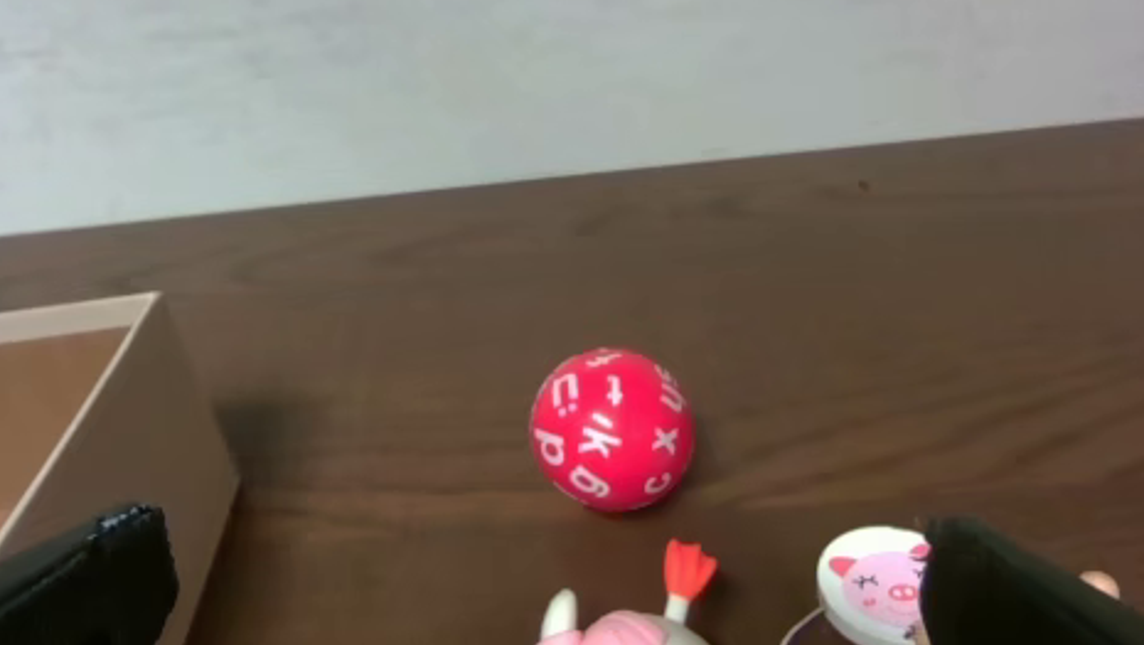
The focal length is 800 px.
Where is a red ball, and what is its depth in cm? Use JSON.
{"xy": [611, 412], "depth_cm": 28.4}
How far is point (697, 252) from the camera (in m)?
0.489
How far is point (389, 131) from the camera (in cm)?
60.0
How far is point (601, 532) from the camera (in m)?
0.312
